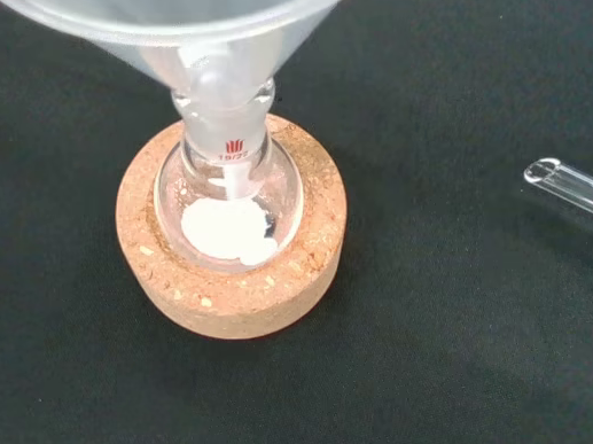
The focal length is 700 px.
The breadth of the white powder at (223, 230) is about 3 cm.
